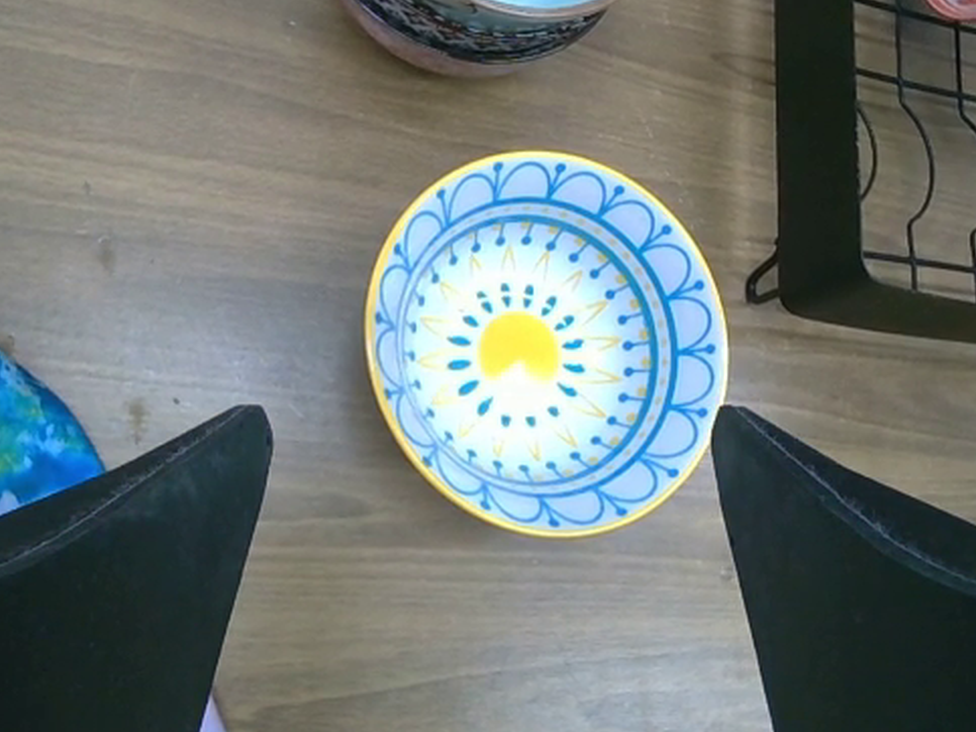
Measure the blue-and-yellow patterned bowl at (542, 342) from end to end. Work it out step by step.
Physical span ≈ 12.1 cm
Endpoints: (546, 154), (546, 534)
Apparent span = 534 - 154 = 380 px
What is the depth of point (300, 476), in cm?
28.3
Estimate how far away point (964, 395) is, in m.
0.376
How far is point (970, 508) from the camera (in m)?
0.365
